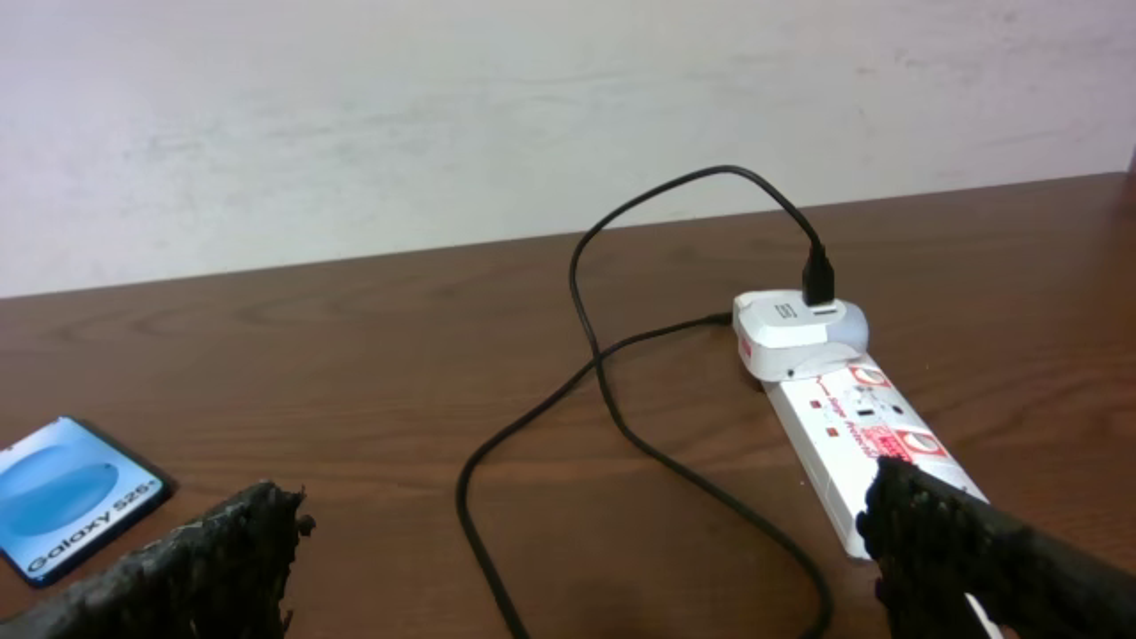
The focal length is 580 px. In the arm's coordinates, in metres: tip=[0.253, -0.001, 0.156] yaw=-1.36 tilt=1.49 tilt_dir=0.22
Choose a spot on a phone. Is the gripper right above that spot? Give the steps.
Phone: pixel (80, 489)
Spot straight below the gripper: below the picture
Error right in the picture: about -0.317 m
Error up in the picture: about 0.185 m
Picture right, in the arm's axes = (cos(yaw), sin(yaw)) = (cos(-1.36), sin(-1.36)) = (0.209, -0.978)
Picture up, in the arm's axes = (-sin(yaw), cos(yaw)) = (0.978, 0.209)
Move = error right * picture right + error up * picture up = -0.317 * (0.209, -0.978) + 0.185 * (0.978, 0.209) = (0.115, 0.349) m
Target = tip + move = (0.253, -0.001) + (0.115, 0.349) = (0.368, 0.348) m
Distance to move = sqrt(0.115^2 + 0.349^2) = 0.367 m
Lined up (within 0.02 m)? 0.367 >= 0.02, so no
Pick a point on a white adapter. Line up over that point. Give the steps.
White adapter: pixel (799, 338)
Spot straight below the gripper: below the picture
Error right in the picture: about 0.117 m
Error up in the picture: about 0.208 m
Picture right, in the arm's axes = (cos(yaw), sin(yaw)) = (cos(-1.36), sin(-1.36)) = (0.209, -0.978)
Picture up, in the arm's axes = (-sin(yaw), cos(yaw)) = (0.978, 0.209)
Move = error right * picture right + error up * picture up = 0.117 * (0.209, -0.978) + 0.208 * (0.978, 0.209) = (0.228, -0.071) m
Target = tip + move = (0.253, -0.001) + (0.228, -0.071) = (0.481, -0.072) m
Distance to move = sqrt(0.228^2 + (-0.071)^2) = 0.239 m
Lined up already (within 0.02 m)? 0.239 >= 0.02, so no
